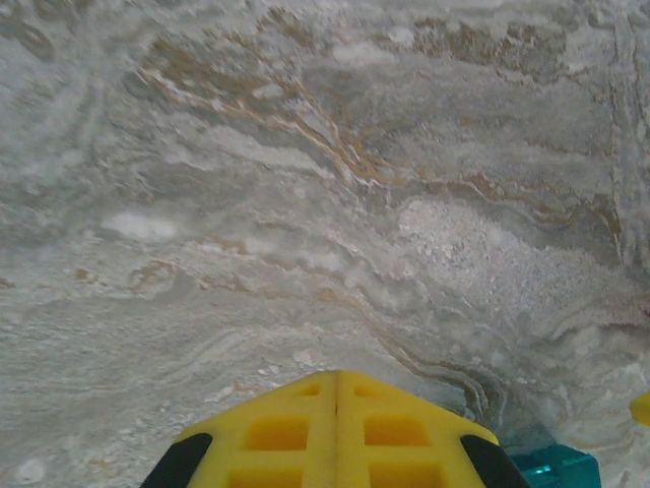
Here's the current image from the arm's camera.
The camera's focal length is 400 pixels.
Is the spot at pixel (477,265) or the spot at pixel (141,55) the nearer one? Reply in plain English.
The spot at pixel (141,55) is closer to the camera.

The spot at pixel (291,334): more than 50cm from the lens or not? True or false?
false

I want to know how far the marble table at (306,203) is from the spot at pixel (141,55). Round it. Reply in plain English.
Looks like 11cm.

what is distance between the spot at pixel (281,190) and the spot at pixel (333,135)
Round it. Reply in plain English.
I get 4cm.

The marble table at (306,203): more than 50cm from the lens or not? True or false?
false

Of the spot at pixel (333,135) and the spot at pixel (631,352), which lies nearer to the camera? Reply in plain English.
Closer: the spot at pixel (333,135)

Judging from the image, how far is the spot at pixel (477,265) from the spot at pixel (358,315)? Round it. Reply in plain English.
That's roughly 8cm.

